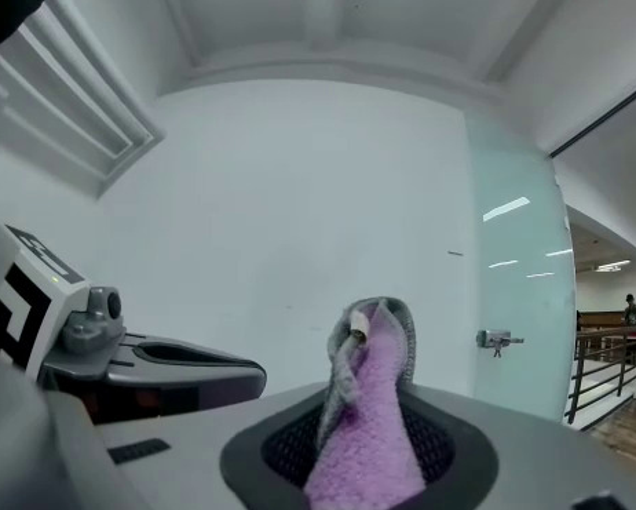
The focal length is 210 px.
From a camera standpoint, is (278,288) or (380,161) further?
(380,161)

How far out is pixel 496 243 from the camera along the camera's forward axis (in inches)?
33.32

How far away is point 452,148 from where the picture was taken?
101.3cm

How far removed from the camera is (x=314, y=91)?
3.786 ft

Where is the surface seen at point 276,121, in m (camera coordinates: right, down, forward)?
(-0.257, -0.747, 1.110)

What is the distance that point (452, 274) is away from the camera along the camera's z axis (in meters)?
0.851

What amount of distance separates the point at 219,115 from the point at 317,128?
2.086 ft

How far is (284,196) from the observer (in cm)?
100.4

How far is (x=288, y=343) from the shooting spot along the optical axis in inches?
33.60

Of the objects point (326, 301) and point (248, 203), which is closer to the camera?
point (326, 301)

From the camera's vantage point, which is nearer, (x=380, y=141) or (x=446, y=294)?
(x=446, y=294)

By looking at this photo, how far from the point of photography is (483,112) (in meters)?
1.111

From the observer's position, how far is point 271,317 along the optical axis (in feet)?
2.912

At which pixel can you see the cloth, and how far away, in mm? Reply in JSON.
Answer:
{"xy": [364, 412], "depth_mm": 64}

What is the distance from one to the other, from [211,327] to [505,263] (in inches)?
58.96

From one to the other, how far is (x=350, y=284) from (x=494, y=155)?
123.0cm

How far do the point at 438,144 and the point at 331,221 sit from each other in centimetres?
80.1

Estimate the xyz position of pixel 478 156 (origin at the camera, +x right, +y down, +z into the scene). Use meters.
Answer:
(0.924, -0.630, 0.974)
